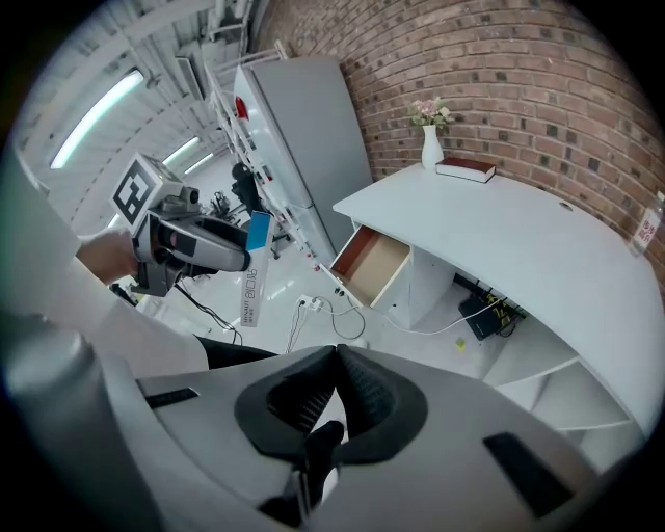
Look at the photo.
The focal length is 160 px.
I'm checking: the vase at (430,145) further than 40 centimeters from the camera? Reply YES or NO.
YES
please estimate depth for the book at (466,169)
Round it.
47 centimeters
depth from camera for the spot at (321,160)
Round it.
86 centimeters
depth from camera for the spot at (299,311)
Round it.
135 centimeters
Report the depth value at the spot at (298,274). Round it.
169 centimeters
Based on this photo, what's the distance between the vase at (430,145) and the book at (466,169)? Round it.
22 centimeters
The spot at (247,312) is how far from the camera? Round it.
16 centimeters
Work out which of the spot at (205,188) and the spot at (360,229) is closer to the camera.
the spot at (360,229)
